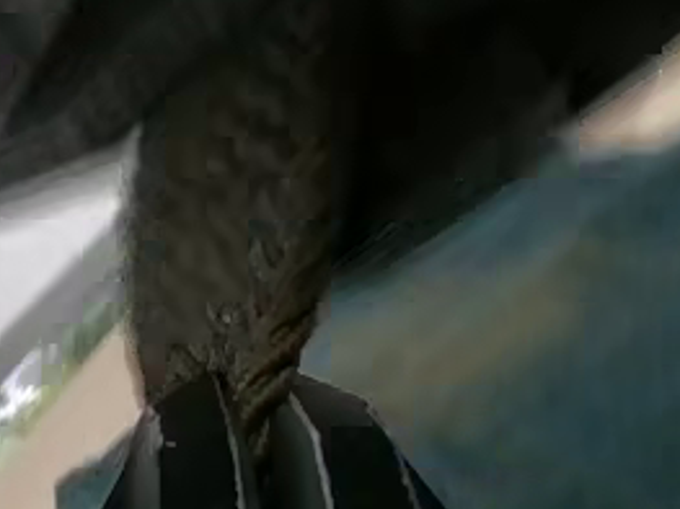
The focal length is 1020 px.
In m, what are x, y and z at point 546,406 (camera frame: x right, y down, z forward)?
(0.061, 0.046, 0.316)

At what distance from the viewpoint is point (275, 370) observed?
3.68 inches

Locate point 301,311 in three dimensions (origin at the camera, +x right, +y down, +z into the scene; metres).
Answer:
(-0.004, 0.005, 0.095)

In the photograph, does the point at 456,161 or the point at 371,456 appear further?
the point at 456,161

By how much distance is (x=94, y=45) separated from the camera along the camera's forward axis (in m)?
0.09

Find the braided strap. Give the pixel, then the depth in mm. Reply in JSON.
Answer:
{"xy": [218, 241], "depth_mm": 98}

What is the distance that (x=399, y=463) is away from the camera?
0.255 feet

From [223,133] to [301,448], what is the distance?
3.3 centimetres

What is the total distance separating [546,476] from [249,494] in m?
0.23

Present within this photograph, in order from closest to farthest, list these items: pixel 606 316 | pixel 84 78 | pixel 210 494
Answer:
pixel 210 494, pixel 84 78, pixel 606 316

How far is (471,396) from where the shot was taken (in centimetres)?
34.5

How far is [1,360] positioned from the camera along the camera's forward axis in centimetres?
81.1

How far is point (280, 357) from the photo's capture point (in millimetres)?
93

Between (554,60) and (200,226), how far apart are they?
0.133 feet

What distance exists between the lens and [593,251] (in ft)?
1.27

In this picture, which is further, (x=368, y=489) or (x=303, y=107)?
(x=303, y=107)

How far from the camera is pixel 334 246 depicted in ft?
0.33
